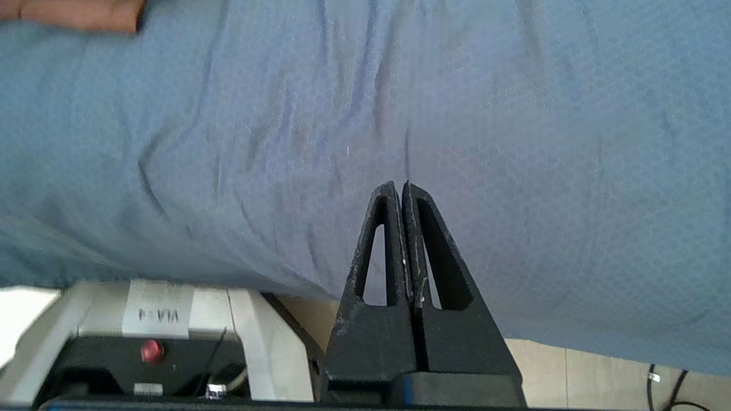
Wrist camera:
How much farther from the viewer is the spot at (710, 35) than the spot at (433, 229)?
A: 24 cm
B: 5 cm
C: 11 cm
C
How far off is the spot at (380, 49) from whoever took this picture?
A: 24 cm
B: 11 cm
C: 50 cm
A
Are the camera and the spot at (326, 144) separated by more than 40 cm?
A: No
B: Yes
A
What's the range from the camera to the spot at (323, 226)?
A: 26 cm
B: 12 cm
A
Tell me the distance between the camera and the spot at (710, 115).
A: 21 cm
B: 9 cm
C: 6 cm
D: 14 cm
A
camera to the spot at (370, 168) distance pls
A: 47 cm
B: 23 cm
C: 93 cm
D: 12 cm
B
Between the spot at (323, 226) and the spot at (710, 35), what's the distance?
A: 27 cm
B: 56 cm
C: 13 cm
A
